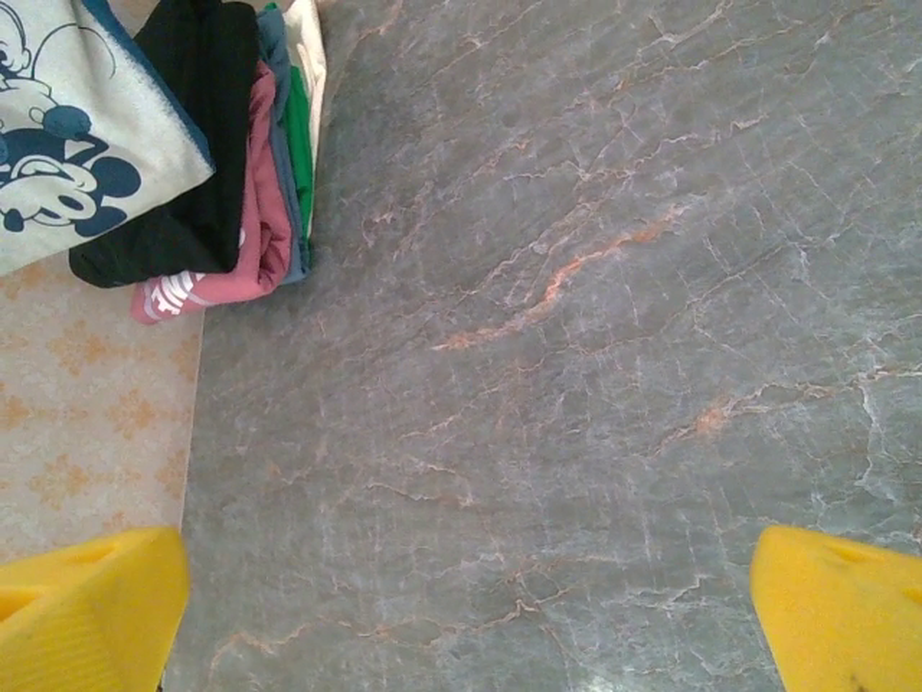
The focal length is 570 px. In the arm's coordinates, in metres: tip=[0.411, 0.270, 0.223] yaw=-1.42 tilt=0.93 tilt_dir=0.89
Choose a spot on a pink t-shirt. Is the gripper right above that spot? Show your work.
Pink t-shirt: pixel (188, 291)
Going straight down, the gripper lands at: (780, 485)
Error right in the image ≈ -0.408 m
Error up in the image ≈ 0.140 m
Image right, in the arm's axes = (cos(yaw), sin(yaw)) = (cos(-1.42), sin(-1.42)) = (0.150, -0.989)
Image up, in the arm's axes = (-sin(yaw), cos(yaw)) = (0.989, 0.150)
Move = error right × image right + error up × image up = -0.408 × (0.150, -0.989) + 0.140 × (0.989, 0.150) = (0.077, 0.425) m
Target = tip + move = (0.411, 0.270) + (0.077, 0.425) = (0.488, 0.695) m
Distance to move = √(0.077² + 0.425²) = 0.432 m
Lined up (within 0.02 m)? 0.432 ≥ 0.02, so no
